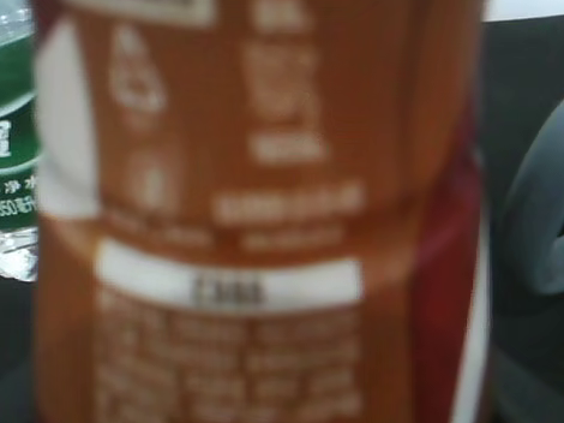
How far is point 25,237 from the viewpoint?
0.163 metres

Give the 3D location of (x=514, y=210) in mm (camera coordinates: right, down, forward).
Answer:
(54, 0, 138)

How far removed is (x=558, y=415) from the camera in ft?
0.236

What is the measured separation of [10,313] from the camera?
0.155 m

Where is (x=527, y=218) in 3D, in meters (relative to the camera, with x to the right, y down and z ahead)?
(0.055, 0.002, 0.134)

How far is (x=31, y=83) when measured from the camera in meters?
0.140

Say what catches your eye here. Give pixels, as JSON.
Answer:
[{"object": "coffee", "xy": [257, 254]}]

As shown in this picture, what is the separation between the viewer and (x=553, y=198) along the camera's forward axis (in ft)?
0.424

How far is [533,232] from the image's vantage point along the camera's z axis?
5.30 inches

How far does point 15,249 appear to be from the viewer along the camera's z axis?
0.541ft

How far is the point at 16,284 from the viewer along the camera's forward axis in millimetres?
165
